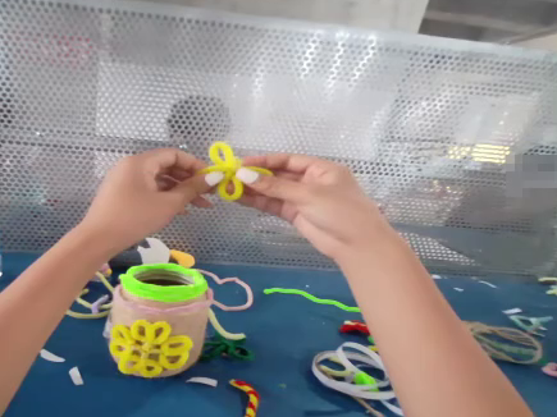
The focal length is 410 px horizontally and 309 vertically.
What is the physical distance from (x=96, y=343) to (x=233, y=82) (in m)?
0.597

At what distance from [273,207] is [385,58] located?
53.0 cm

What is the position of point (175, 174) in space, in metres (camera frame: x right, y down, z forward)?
(-0.082, -0.036, 0.323)

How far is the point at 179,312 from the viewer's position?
32.3cm

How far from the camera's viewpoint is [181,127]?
2.331 ft

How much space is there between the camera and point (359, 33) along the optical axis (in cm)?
73.9

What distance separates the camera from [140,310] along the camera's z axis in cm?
31.5

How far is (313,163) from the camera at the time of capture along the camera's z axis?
13.13 inches

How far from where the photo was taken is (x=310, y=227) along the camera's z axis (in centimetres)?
31.8

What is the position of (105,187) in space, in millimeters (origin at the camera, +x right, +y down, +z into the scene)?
(-118, -20, 267)

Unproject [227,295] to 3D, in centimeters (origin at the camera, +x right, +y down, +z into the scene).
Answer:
(-7.4, 17.0, 58.4)

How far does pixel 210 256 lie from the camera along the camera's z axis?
75.0cm

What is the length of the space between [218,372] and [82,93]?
58.9cm

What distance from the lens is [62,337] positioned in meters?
0.374

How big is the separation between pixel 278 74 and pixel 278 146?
0.147 metres

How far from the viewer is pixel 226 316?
514 millimetres
